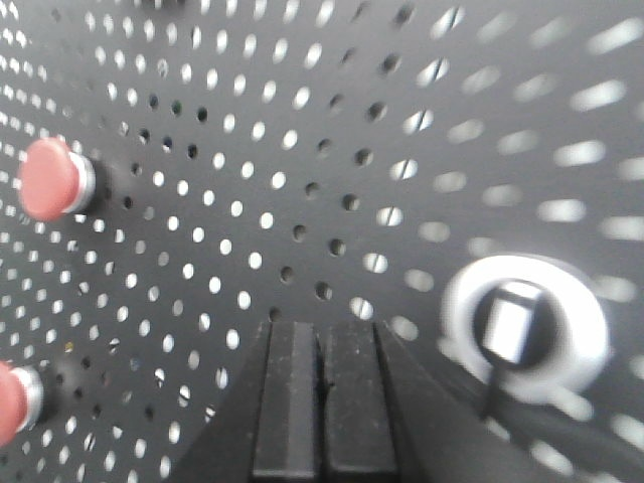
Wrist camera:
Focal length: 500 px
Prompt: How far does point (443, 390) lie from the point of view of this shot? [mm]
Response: 81 millimeters.

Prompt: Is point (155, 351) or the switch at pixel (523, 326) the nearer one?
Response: The switch at pixel (523, 326).

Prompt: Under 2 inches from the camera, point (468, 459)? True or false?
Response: False.

